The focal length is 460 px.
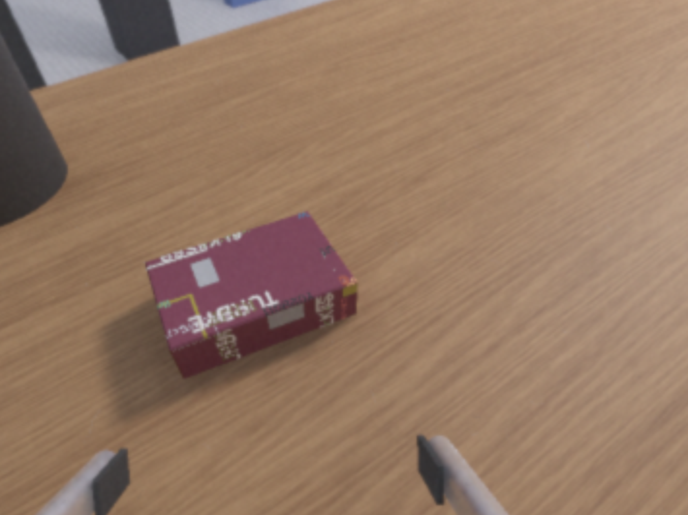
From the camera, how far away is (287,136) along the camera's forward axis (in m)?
0.305

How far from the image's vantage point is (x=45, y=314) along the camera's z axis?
0.197 metres

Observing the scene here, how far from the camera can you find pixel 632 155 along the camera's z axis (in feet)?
0.943

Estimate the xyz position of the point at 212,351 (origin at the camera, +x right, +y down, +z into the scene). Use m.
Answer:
(-0.052, 0.037, 0.171)

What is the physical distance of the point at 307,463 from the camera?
15.2 centimetres

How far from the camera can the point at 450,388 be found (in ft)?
0.573

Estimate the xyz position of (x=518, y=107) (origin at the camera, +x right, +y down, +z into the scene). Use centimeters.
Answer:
(11.3, -9.8, 32.9)

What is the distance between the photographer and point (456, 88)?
1.150 feet

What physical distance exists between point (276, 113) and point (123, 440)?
24.0cm

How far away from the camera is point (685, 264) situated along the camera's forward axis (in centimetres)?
22.4

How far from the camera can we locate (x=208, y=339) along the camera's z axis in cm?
16.6

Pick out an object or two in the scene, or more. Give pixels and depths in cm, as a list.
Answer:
- box (249,293): 17.9 cm
